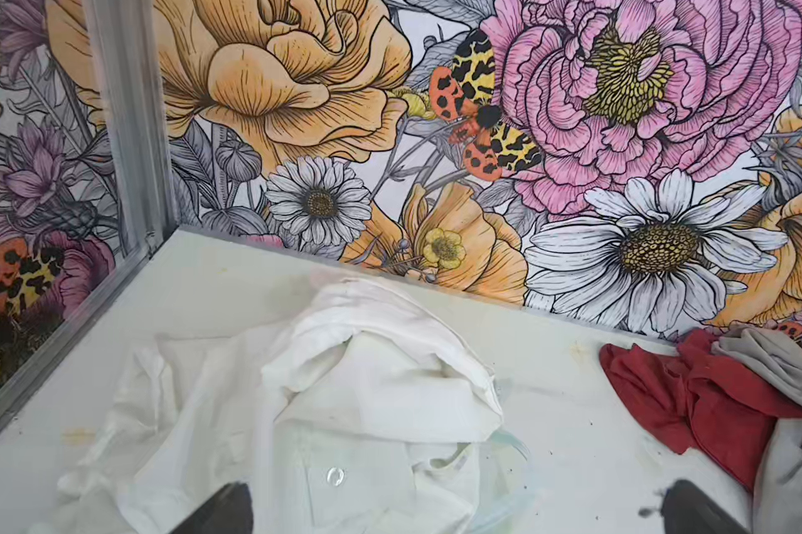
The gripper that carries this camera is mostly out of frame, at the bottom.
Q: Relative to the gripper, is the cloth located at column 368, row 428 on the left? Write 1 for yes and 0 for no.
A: 1
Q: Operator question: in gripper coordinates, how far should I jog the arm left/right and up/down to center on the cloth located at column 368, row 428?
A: The gripper should go 5.7 cm left and 12.5 cm down.
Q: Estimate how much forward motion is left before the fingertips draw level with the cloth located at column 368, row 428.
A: 14.4 cm more.
